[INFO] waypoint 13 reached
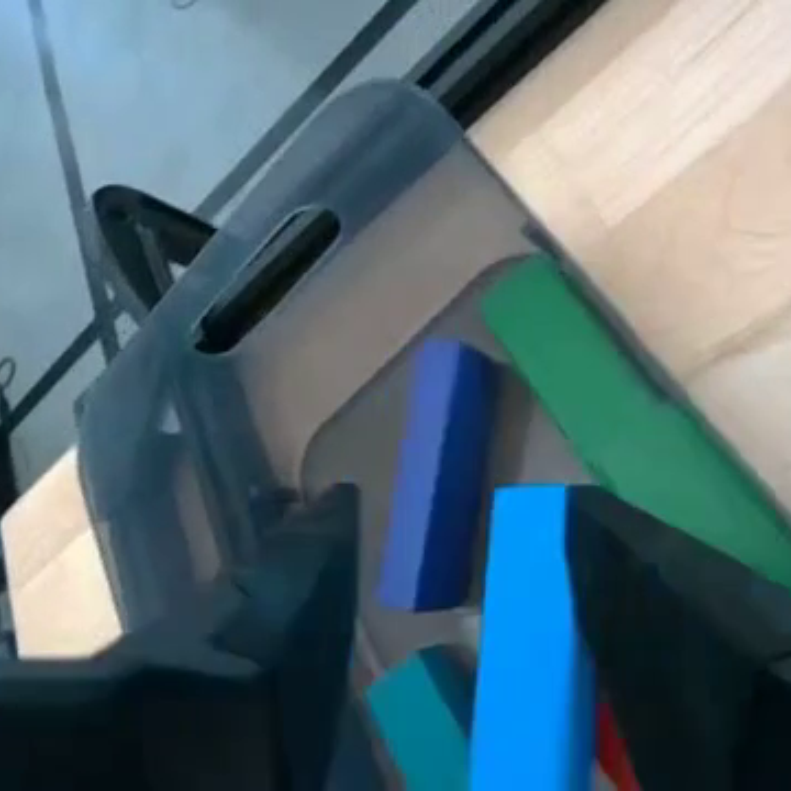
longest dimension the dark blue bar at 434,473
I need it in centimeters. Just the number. 7.6
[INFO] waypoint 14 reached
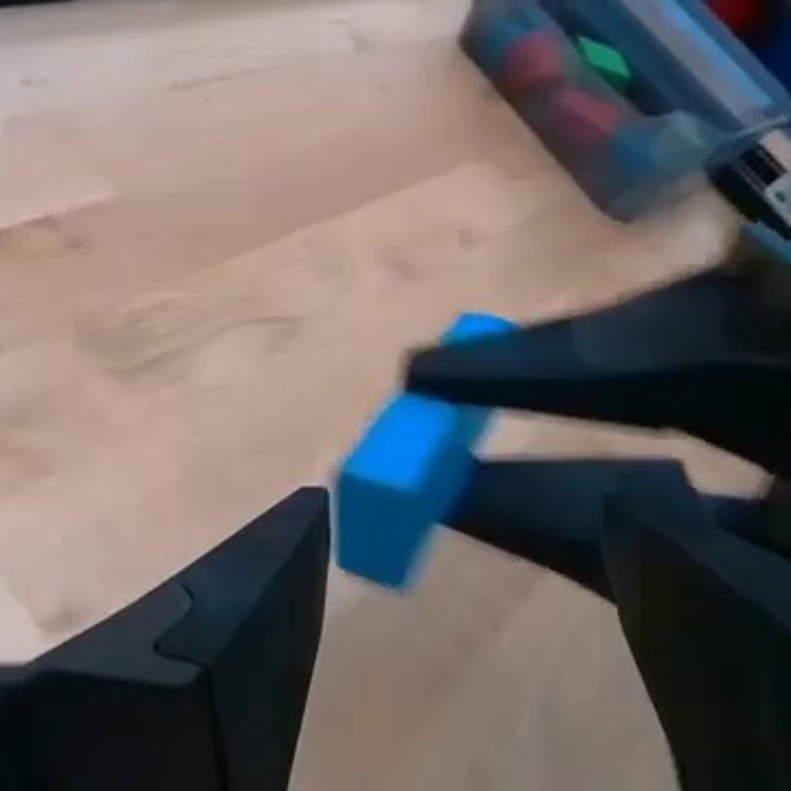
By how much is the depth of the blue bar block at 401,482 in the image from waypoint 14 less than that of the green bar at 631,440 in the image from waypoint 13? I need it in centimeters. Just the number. 4.9
